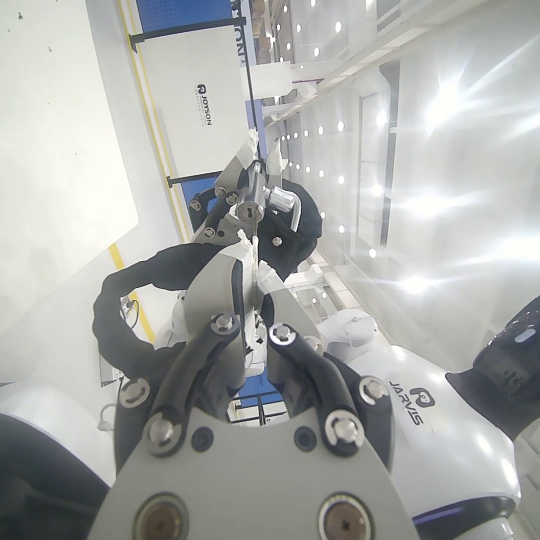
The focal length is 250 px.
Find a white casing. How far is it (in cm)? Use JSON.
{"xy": [451, 458], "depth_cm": 29.8}
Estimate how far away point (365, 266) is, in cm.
569.4
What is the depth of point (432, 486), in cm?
28.7
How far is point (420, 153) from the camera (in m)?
3.809
